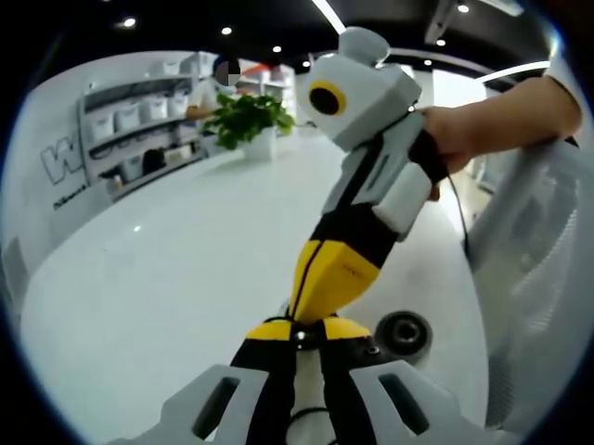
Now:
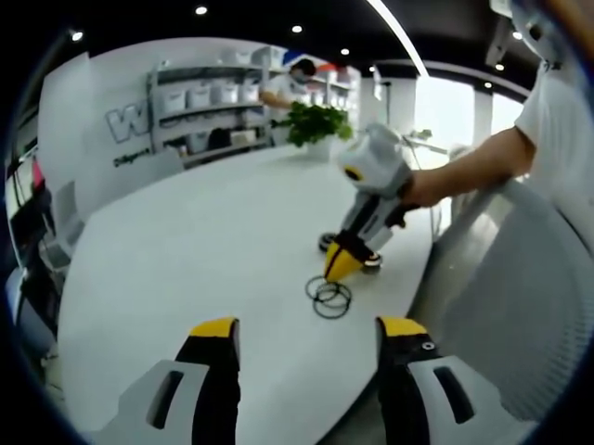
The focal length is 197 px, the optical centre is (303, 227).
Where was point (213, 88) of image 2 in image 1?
[141, 105]
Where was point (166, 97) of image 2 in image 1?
[94, 124]
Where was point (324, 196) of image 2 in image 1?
[272, 206]
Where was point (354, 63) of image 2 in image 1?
[286, 60]
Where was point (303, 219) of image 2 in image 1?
[242, 258]
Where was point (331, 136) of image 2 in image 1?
[270, 129]
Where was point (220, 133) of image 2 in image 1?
[153, 155]
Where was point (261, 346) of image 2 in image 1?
out of view
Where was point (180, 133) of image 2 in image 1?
[113, 162]
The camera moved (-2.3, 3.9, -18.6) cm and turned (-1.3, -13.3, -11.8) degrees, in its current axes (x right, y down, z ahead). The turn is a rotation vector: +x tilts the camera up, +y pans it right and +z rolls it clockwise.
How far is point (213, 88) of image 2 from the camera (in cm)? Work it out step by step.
In image 1: (141, 105)
Lens distortion: too large to triangulate
Depth by eye ≈ 165.9 cm
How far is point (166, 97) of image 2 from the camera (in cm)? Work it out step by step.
In image 1: (94, 124)
Lens distortion: too large to triangulate
Depth by eye ≈ 128.8 cm
